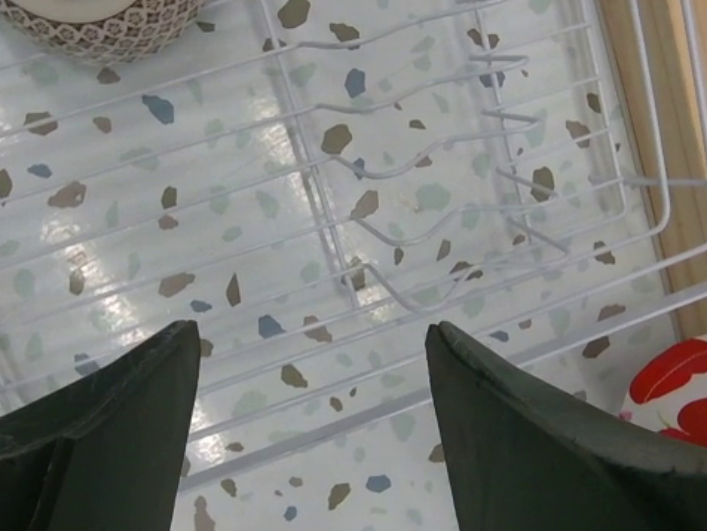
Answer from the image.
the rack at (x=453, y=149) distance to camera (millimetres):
345
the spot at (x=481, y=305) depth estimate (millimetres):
364
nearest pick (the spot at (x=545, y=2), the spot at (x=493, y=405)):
spot at (x=493, y=405)
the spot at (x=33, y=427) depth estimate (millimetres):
77
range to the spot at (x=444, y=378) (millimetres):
131
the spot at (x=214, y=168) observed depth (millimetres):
314
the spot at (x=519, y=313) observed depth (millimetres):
370
